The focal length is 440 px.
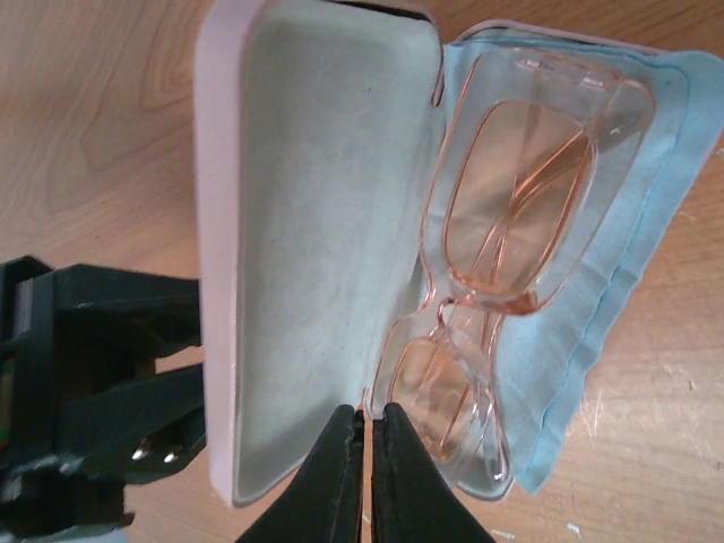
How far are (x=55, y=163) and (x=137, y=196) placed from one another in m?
0.111

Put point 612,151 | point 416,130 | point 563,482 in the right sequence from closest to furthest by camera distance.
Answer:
point 612,151, point 416,130, point 563,482

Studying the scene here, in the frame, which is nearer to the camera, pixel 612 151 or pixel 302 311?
pixel 612 151

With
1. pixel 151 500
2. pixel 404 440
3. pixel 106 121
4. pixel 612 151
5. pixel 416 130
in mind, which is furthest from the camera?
pixel 151 500

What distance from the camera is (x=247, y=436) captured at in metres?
0.142

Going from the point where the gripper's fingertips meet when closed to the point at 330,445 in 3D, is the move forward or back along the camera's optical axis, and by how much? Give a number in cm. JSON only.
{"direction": "back", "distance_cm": 2.3}

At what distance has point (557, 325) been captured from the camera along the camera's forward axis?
0.451ft

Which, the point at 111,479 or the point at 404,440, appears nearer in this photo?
the point at 404,440

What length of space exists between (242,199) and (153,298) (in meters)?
0.091

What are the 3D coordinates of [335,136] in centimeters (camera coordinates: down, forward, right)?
(-3.6, 11.9, -0.7)

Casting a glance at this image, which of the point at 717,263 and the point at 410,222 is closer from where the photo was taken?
the point at 717,263

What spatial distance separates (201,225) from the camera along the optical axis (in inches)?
3.89

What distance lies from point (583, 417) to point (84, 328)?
185mm

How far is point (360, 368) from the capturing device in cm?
18.9

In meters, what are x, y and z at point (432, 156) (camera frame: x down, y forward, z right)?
(-0.036, 0.142, 0.023)

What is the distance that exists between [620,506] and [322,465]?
0.473ft

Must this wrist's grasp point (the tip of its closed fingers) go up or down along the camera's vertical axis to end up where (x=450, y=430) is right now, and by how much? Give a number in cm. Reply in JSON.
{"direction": "down", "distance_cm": 3.1}

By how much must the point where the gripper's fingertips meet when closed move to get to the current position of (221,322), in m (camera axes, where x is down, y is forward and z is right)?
(-0.019, 0.017, -0.037)

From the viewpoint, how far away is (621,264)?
0.118 metres

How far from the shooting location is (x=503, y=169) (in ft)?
0.444

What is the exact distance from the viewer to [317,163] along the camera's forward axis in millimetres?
120

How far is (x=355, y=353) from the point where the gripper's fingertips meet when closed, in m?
0.088

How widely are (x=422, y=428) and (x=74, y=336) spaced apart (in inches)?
5.44

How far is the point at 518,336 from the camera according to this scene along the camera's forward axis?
14.8 centimetres

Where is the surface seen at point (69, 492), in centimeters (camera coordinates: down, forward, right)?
(7.8, 15.2, -10.1)

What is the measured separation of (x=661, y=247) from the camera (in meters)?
0.120

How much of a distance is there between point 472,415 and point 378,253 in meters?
0.072
